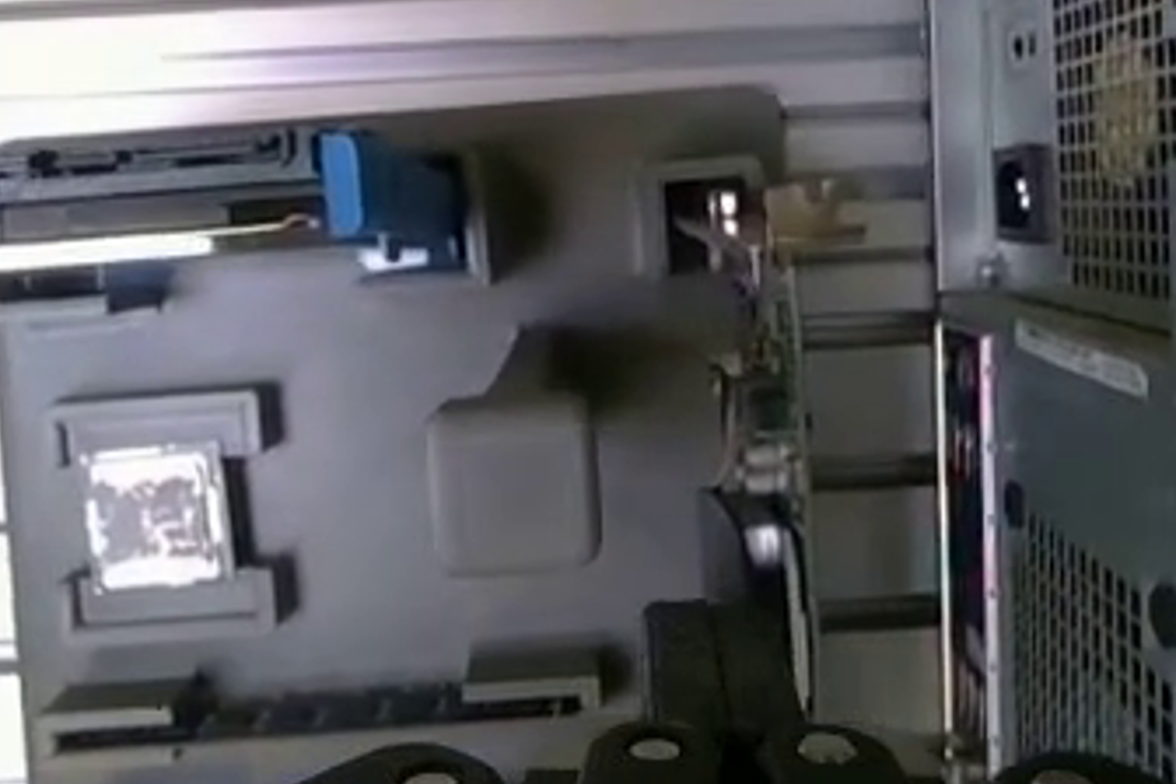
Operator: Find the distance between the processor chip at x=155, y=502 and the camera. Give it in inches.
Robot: 14.2 in.
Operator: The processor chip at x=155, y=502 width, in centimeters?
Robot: 3.6 cm.
